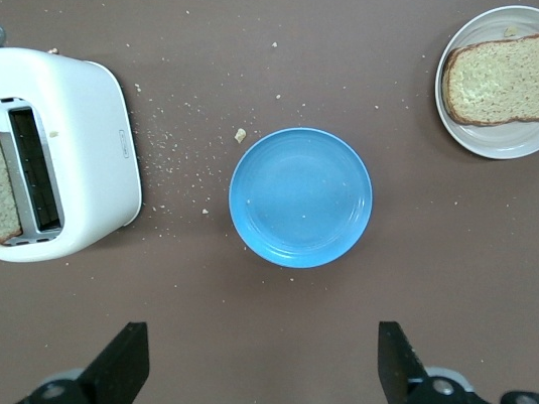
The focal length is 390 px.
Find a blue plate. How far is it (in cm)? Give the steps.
Location: (301, 197)
Endpoints: (229, 198), (372, 198)
Apparent size = 372 - 229 = 143 px
Actual size ≈ 19.8 cm
Depth = focal length · actual size / apparent size = 390 · 19.8 / 143 = 54.0 cm
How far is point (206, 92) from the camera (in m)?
0.539
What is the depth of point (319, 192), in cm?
55.6
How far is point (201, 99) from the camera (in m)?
0.541
